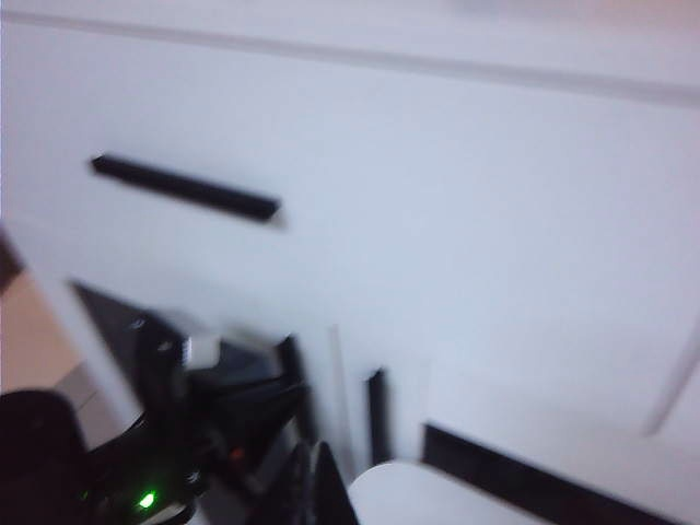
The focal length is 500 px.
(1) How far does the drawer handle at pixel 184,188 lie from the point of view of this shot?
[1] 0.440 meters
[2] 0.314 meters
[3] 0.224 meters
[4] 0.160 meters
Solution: [2] 0.314 meters
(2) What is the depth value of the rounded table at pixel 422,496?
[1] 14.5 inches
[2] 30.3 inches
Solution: [1] 14.5 inches
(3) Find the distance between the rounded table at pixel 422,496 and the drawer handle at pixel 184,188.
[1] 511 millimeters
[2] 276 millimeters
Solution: [2] 276 millimeters
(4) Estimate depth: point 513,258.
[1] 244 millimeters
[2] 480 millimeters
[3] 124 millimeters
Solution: [1] 244 millimeters
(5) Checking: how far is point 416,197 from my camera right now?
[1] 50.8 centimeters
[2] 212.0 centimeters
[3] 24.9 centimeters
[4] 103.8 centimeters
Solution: [3] 24.9 centimeters
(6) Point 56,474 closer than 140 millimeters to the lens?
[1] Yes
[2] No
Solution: [2] No
